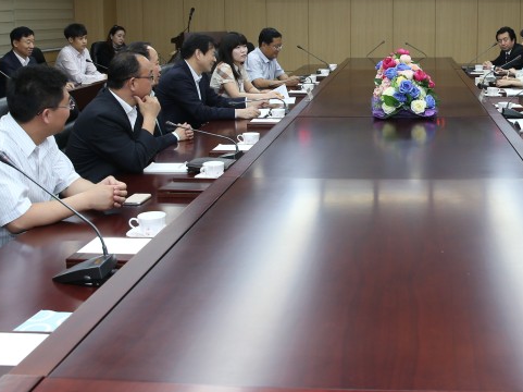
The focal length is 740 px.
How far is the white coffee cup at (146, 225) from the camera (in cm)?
203.3
